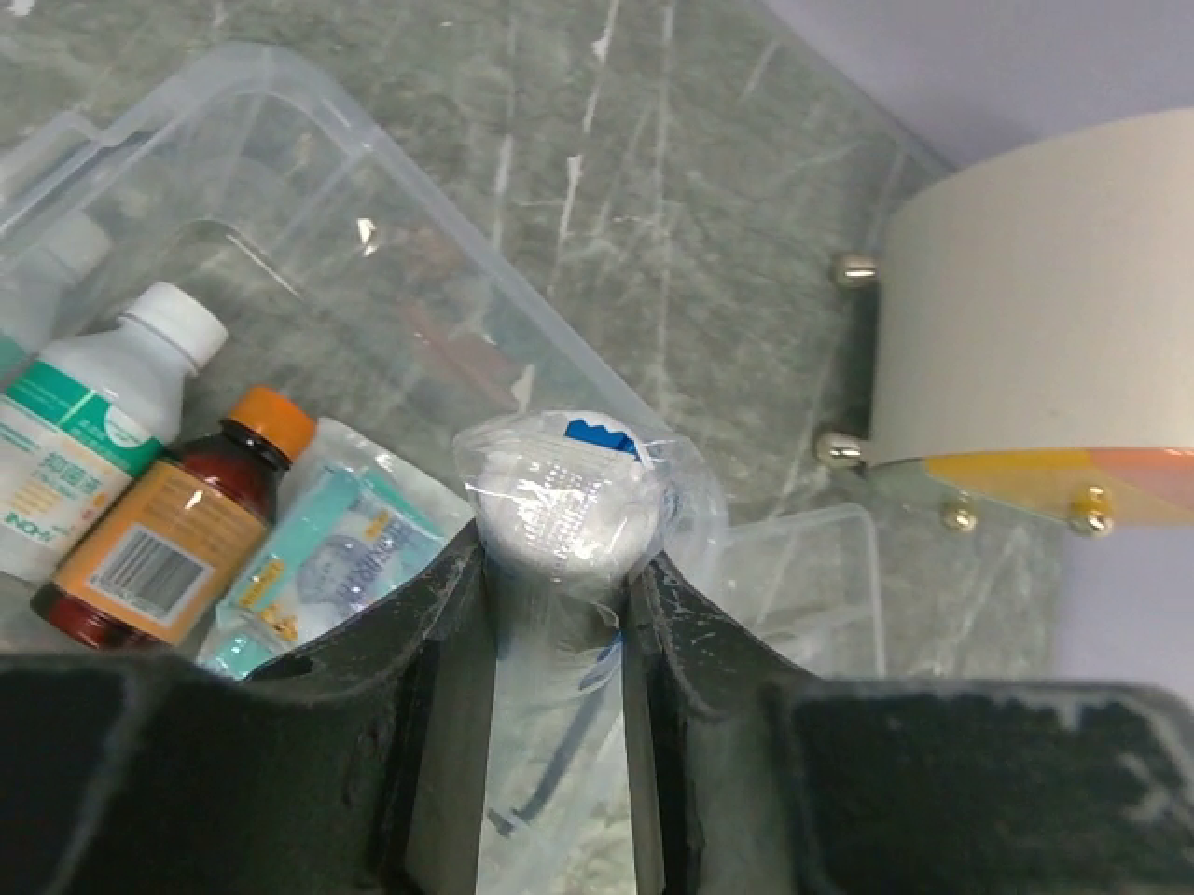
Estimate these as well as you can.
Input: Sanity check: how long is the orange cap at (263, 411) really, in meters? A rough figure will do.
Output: 0.03 m
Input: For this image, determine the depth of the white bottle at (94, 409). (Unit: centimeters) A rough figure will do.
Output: 22 cm
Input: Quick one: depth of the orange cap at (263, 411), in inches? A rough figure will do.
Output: 10 in
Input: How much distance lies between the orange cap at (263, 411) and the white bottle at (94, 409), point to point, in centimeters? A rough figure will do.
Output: 5 cm
